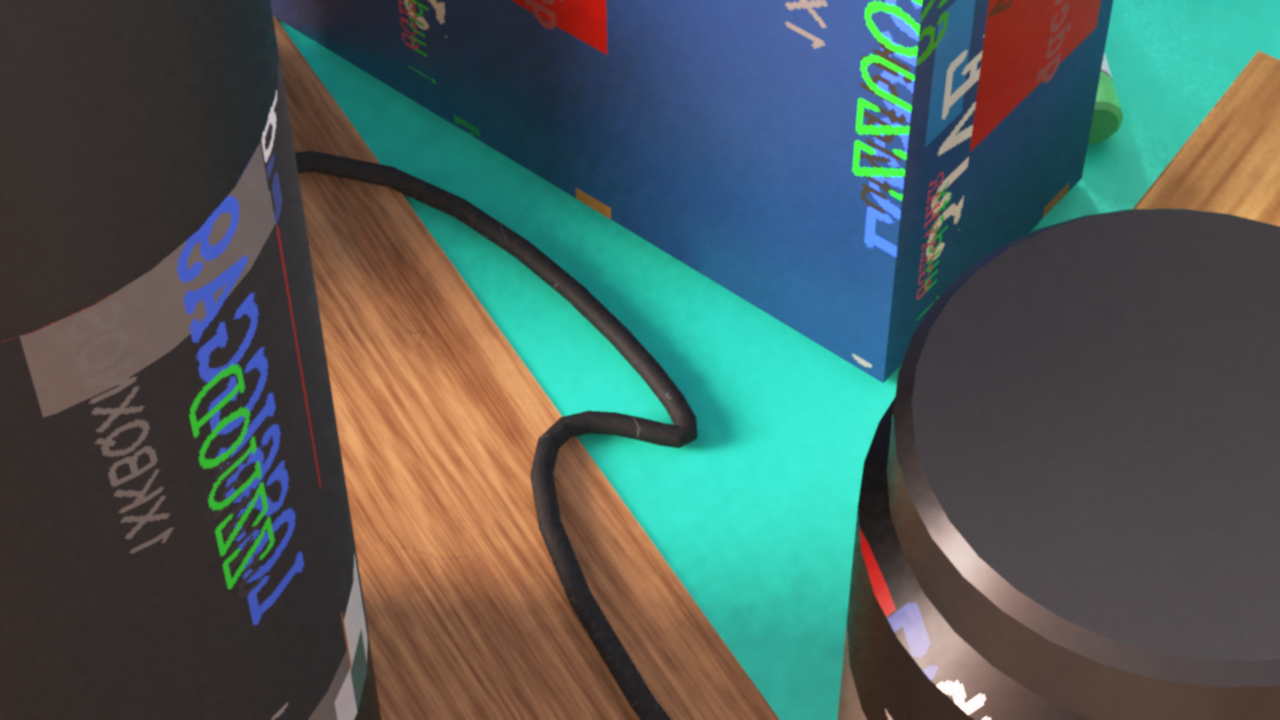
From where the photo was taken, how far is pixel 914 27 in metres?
0.38

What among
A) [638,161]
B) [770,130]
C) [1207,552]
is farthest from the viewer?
[638,161]

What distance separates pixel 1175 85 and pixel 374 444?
0.538 ft

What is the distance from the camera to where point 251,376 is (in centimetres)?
28.7

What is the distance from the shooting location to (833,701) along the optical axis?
1.329 feet

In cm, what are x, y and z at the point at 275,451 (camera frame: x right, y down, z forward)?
(-4.1, 1.0, 30.0)

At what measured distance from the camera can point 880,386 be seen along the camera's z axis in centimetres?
44.4

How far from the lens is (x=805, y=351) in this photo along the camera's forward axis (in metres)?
0.45

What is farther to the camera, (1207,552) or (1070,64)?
(1070,64)

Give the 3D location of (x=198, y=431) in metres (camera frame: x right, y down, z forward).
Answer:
(-0.047, 0.008, 0.283)

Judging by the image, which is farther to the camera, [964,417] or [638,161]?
[638,161]

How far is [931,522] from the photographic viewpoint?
295mm

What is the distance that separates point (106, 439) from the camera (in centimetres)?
27.3

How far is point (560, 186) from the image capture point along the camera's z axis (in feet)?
1.54

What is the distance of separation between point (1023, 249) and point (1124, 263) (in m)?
0.01

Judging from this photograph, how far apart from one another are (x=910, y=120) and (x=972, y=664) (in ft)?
0.38

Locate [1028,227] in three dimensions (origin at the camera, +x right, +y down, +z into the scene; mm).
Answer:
(67, -23, 462)

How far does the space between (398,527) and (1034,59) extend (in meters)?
0.13

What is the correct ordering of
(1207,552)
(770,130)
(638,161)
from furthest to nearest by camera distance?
(638,161) → (770,130) → (1207,552)

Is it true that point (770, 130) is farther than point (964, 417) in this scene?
Yes

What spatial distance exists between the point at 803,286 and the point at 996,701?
0.15m

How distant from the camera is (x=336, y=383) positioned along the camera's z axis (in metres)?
0.45

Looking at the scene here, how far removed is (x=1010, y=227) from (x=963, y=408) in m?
0.16
